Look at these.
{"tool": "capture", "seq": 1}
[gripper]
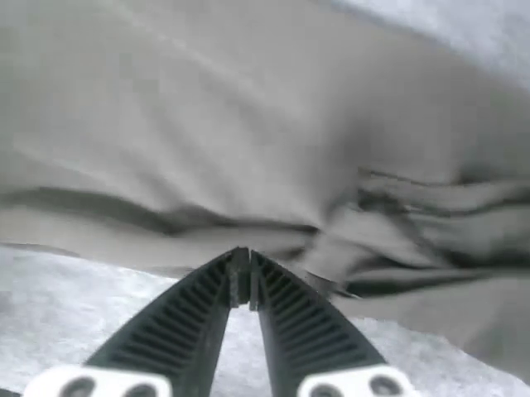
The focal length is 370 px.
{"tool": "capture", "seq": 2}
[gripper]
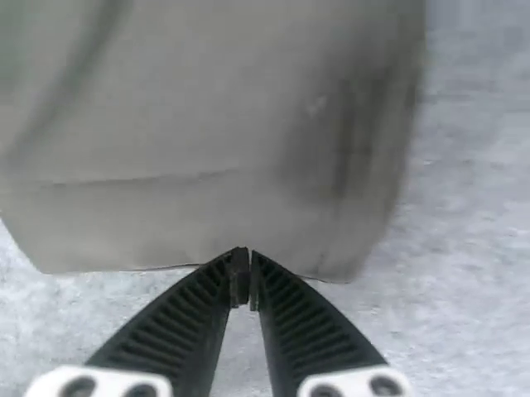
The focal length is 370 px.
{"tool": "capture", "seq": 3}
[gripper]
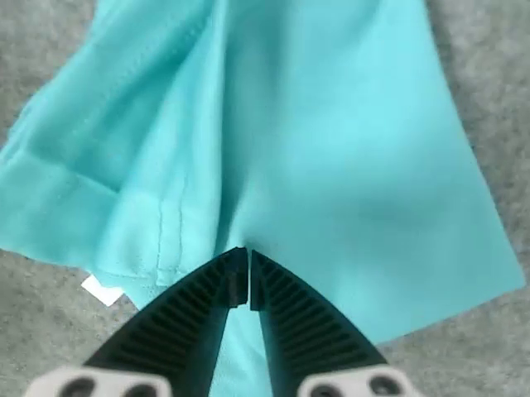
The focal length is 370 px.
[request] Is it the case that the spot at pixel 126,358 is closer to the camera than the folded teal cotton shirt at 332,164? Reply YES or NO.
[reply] YES
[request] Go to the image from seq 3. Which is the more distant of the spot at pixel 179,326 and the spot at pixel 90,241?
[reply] spot at pixel 90,241
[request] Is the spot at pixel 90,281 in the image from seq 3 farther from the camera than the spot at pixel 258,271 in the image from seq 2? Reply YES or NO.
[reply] YES
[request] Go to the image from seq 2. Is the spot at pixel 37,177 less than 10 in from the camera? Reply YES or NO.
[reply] YES
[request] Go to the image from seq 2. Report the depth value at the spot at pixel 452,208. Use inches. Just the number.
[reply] 7.0
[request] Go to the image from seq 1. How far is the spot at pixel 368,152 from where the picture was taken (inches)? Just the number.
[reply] 6.5
